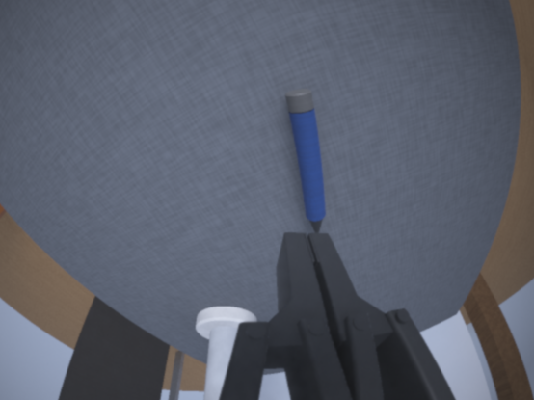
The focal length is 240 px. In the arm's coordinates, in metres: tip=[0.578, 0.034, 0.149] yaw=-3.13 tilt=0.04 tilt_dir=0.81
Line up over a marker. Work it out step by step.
Marker: at (307, 153)
Spot straight below the gripper: (275, 148)
Gap right in the image ≈ 0.020 m
Gap up in the image ≈ 0.006 m (measured in the arm's xy plane; from this camera angle, the point appears below the landing spot)
Image right, in the arm's axes = (cos(yaw), sin(yaw)) = (cos(-3.13), sin(-3.13)) = (-1.000, -0.012)
Image up, in the arm's axes = (-sin(yaw), cos(yaw)) = (0.012, -1.000)
Move = gap right · image right + gap up · image up = 0.020 · (-1.000, -0.012) + 0.006 · (0.012, -1.000) = (-0.020, -0.006) m
Goal = tip + move = (0.578, 0.034) + (-0.020, -0.006) = (0.558, 0.028) m
Length of the move = √((-0.020)² + (-0.006)²) = 0.021 m
Already lined up (within 0.02 m)? 0.021 ≥ 0.02, so no
